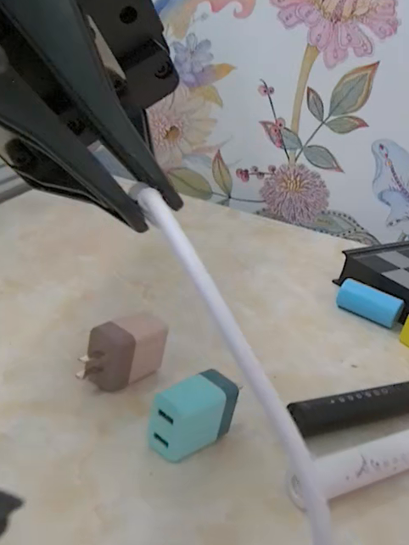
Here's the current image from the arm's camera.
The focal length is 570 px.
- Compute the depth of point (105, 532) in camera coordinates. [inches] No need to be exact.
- It's 11 in away.
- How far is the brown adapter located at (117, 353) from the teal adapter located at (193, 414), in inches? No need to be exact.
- 3 in
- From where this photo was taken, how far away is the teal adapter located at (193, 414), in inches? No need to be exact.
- 13 in, roughly.
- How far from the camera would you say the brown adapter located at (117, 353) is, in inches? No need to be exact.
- It's about 15 in away.
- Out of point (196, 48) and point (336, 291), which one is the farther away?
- Point (196, 48) is the more distant one.
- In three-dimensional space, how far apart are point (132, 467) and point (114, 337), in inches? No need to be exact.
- Around 3 in, point to point.
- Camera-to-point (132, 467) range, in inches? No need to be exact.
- Point (132, 467) sits about 13 in away.
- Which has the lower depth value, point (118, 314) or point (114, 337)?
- Point (114, 337) is closer.
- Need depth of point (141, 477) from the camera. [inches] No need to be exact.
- That's 13 in.
